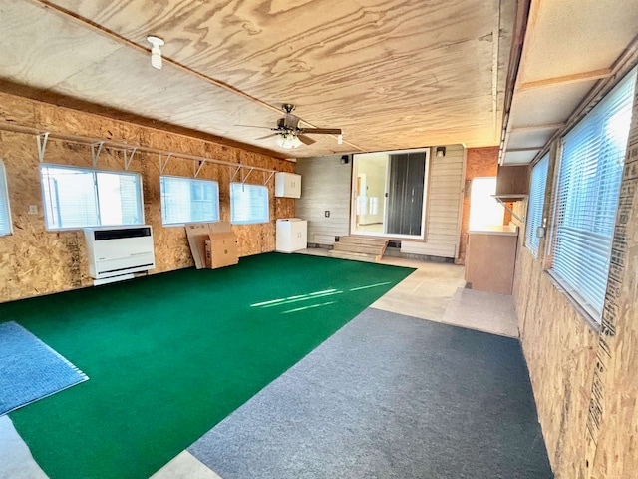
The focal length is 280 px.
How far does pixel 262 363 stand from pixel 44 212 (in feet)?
12.9

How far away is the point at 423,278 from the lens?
514 centimetres

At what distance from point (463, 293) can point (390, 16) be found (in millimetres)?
3689

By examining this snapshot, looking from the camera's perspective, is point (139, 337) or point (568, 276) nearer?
point (568, 276)

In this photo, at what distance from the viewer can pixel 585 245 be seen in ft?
4.88

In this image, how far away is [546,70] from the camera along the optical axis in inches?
51.3

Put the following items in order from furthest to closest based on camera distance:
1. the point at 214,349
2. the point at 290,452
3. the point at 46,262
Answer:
1. the point at 46,262
2. the point at 214,349
3. the point at 290,452

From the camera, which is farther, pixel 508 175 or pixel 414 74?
pixel 508 175

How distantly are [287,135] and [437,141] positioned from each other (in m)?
3.45

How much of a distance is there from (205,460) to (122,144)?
4.52 meters

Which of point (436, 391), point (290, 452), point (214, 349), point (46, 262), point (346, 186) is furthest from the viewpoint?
point (346, 186)

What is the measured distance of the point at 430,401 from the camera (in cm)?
192

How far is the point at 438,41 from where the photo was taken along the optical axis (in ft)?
7.29

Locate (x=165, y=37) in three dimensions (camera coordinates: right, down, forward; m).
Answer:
(-1.21, -1.59, 2.22)

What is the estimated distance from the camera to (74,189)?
164 inches

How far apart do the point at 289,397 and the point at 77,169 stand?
179 inches

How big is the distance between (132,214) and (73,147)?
1.23m

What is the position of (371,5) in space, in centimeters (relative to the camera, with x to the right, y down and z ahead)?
(34, -152, 184)

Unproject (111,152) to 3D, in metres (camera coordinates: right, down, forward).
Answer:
(-3.31, -1.39, 4.50)

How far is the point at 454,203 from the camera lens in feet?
20.8

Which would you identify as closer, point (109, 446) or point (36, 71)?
point (109, 446)

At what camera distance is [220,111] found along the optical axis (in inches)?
160

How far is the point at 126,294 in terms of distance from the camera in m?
4.05
